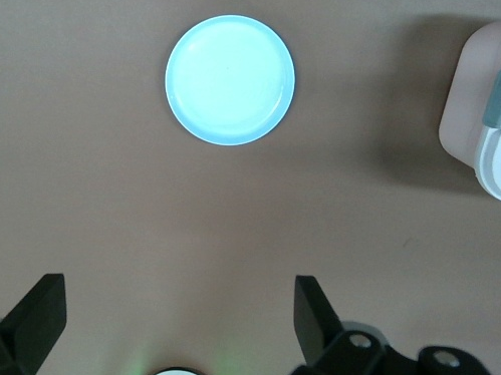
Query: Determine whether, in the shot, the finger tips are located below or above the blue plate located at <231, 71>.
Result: below
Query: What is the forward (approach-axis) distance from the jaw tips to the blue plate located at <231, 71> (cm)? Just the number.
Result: 41.5
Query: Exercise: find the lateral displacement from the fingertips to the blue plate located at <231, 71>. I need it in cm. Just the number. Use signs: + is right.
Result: +4.9
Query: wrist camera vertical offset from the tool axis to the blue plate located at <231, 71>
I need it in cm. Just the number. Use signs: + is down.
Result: -14.1
